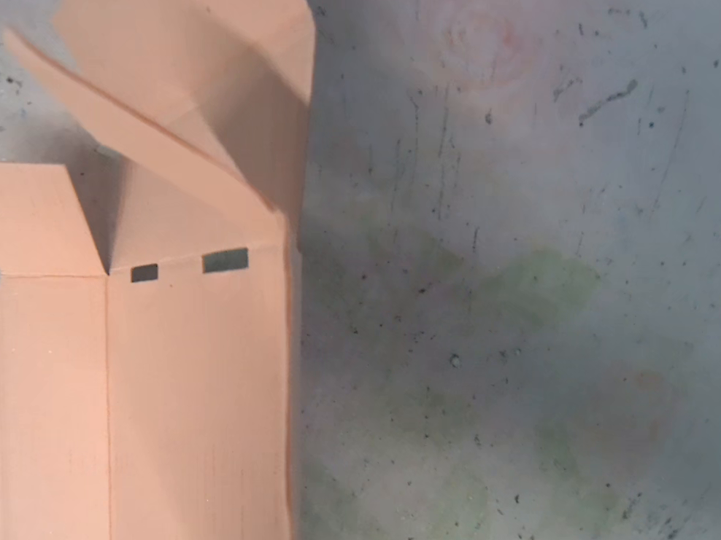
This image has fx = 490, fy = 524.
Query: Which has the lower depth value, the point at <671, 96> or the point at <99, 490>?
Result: point at <99, 490>
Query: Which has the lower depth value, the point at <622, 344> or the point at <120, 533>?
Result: point at <120, 533>
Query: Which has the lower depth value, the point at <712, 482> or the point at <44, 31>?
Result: point at <44, 31>
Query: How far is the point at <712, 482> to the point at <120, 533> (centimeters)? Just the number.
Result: 24.1
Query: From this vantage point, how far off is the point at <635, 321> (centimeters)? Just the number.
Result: 22.0
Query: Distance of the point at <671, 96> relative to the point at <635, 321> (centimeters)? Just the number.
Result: 8.5
